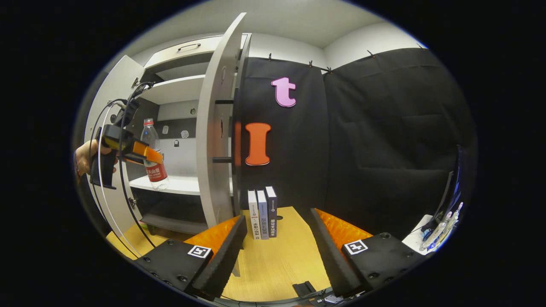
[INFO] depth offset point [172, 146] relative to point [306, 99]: -0.39 m.
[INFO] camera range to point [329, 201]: 1.09 m.
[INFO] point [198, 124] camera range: 0.15 m.
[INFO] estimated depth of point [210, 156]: 0.18 m.
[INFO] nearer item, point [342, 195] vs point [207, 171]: Point [207, 171].
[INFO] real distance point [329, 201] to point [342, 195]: 0.15 m.
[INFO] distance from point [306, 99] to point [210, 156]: 1.05 m.
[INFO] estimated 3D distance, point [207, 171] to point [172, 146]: 0.67 m.
